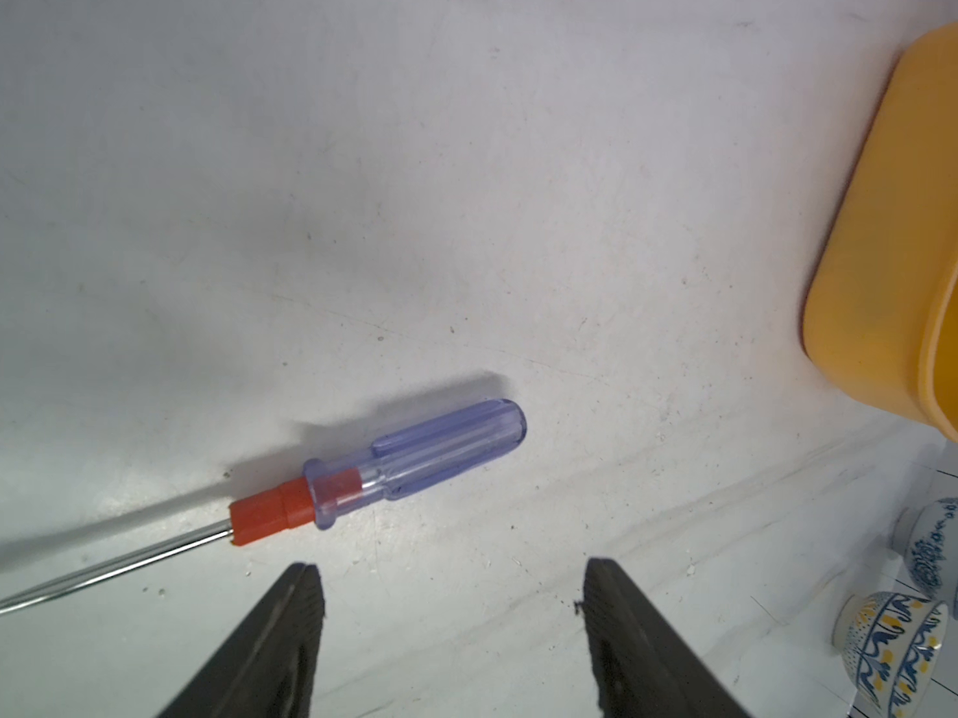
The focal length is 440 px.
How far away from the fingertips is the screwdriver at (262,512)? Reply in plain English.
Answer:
I estimate 6 centimeters.
